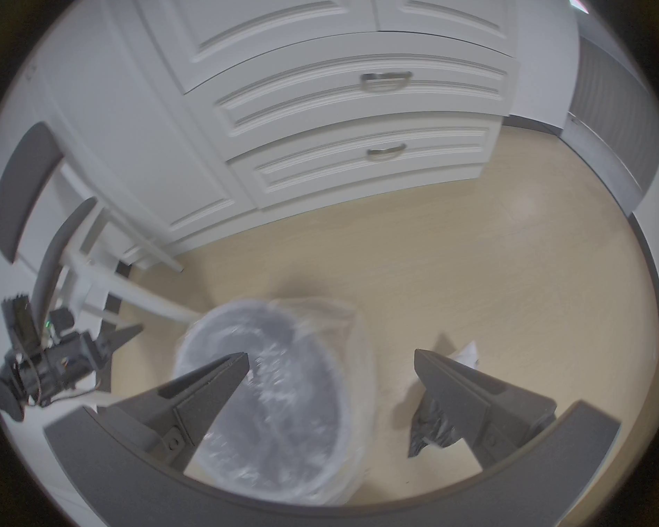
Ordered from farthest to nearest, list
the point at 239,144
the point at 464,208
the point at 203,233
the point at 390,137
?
the point at 203,233 → the point at 464,208 → the point at 390,137 → the point at 239,144

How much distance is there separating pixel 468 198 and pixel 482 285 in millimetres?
316

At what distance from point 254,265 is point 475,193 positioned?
0.79 metres

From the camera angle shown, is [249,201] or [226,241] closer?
[249,201]

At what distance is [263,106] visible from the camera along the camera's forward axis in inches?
11.00

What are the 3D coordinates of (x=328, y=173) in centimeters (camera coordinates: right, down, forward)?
(-0.3, -24.7, 46.6)

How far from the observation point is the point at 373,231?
0.50 metres

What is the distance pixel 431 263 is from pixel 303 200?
41.2 cm

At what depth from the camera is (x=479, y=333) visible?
0.32m

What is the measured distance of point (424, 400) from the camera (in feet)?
0.83

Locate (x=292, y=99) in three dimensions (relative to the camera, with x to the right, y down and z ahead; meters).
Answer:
(-0.074, -0.326, 0.279)

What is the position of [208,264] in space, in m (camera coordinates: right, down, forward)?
(-0.441, 0.003, 0.581)

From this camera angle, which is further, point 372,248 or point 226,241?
point 226,241

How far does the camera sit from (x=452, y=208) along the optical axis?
0.49 m

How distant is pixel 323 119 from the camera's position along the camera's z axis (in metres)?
0.33

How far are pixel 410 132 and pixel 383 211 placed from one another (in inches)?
9.39

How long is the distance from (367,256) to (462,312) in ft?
0.89

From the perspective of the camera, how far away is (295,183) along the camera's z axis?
1.558 feet

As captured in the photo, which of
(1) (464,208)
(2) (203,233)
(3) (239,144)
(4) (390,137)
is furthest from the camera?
(2) (203,233)

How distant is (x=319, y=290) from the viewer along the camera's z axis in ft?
1.47

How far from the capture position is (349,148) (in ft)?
1.34

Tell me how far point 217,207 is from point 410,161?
0.60 meters
